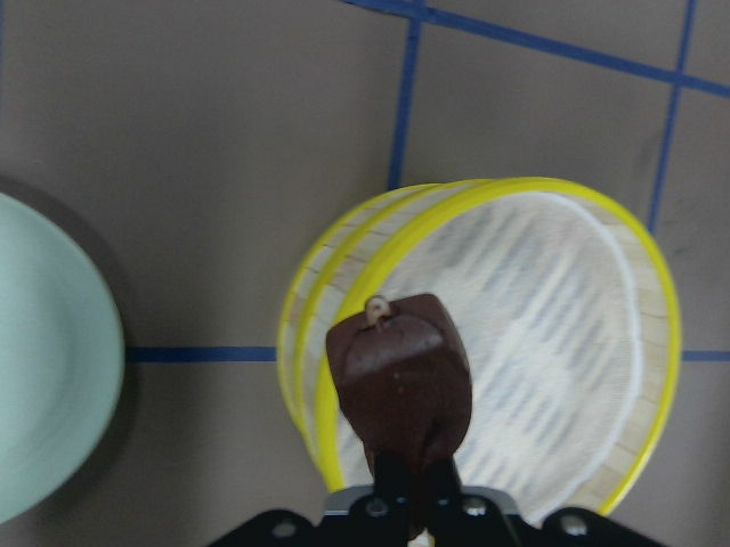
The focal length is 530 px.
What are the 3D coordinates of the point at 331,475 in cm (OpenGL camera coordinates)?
(-1.8, -9.7, -25.1)

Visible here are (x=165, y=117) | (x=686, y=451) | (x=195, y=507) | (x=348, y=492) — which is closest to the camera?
(x=348, y=492)

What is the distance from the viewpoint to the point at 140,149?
0.31 metres

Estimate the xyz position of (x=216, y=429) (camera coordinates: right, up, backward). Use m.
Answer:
(-0.102, -0.104, -0.351)

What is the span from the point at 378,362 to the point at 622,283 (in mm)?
257

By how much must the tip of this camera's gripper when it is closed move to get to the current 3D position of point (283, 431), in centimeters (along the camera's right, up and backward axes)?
(-7.2, -5.2, -20.7)

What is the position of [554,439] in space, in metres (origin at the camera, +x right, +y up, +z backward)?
(0.118, -0.107, -0.337)

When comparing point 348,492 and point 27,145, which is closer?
point 348,492

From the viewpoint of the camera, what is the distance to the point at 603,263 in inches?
12.89

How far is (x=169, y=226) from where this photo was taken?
12.73 inches

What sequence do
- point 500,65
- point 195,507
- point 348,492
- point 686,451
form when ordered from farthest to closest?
1. point 686,451
2. point 500,65
3. point 195,507
4. point 348,492

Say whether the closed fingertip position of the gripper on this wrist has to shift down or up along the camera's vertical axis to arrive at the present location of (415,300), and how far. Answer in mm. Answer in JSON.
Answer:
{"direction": "up", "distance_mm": 51}

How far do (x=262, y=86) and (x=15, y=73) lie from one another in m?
0.13

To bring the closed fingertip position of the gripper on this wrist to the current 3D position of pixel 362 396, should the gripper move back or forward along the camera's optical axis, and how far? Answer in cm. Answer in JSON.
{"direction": "back", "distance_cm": 3.1}

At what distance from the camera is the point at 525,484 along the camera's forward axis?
334 millimetres

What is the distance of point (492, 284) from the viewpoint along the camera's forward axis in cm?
30.6

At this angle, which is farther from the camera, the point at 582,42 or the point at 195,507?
the point at 582,42

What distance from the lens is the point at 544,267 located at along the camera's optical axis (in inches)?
12.44

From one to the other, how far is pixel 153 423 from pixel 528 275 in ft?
0.83

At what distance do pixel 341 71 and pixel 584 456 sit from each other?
0.969 ft

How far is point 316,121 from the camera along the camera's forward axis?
0.34 metres

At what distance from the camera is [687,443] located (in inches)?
20.04

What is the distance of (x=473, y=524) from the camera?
0.11 metres

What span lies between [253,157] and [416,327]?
235 mm

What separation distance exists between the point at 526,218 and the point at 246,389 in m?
0.21

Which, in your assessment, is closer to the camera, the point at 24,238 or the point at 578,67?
the point at 24,238

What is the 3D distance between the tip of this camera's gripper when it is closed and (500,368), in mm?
171
